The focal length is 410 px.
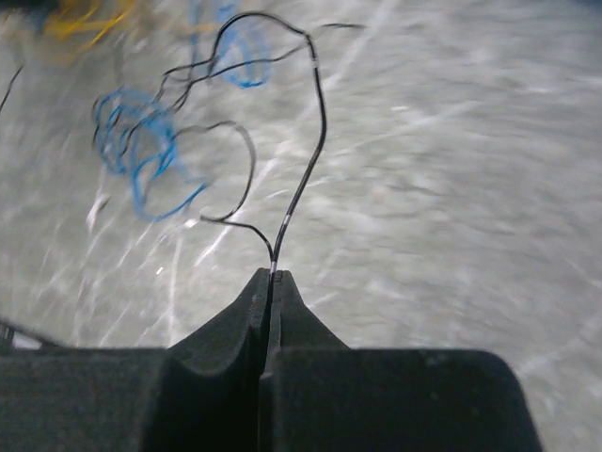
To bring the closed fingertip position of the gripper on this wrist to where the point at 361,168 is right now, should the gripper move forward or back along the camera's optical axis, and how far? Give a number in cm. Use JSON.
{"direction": "forward", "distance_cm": 13.2}

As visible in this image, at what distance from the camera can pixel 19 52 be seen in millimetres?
332

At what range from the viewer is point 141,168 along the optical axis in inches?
12.41

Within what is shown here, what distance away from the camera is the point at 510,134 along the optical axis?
10.29 inches

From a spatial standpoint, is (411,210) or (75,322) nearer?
(411,210)

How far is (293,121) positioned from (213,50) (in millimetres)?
82

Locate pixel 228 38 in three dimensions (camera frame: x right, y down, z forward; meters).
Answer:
(-0.053, -0.137, 0.295)

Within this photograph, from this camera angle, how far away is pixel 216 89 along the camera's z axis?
0.981 feet

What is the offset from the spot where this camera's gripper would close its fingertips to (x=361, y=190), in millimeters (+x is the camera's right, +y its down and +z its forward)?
(52, -42, 133)

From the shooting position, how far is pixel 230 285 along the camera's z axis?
0.306 metres

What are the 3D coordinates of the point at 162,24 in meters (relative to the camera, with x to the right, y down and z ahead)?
(-0.106, -0.153, 0.304)

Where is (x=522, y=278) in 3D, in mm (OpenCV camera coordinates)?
(142, 34, 265)

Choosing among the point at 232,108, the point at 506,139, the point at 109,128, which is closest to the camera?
the point at 506,139

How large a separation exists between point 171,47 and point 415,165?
0.200 meters

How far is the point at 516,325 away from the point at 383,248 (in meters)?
0.098

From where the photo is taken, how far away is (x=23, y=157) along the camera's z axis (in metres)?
0.337

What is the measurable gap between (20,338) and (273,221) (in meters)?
0.255

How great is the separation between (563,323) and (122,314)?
0.319m

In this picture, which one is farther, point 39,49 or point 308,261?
point 39,49

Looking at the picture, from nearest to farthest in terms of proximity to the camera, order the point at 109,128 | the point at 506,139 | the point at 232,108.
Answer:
the point at 506,139, the point at 232,108, the point at 109,128

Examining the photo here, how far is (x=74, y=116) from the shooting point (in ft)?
1.066

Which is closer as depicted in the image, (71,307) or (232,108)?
(232,108)

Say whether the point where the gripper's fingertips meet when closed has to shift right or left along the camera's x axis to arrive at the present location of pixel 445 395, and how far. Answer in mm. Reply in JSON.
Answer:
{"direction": "right", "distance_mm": 21}

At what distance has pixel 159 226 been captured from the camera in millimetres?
315

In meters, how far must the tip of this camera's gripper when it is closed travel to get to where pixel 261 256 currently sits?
0.152

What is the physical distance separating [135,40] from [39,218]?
6.64 inches

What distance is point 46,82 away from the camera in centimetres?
32.8
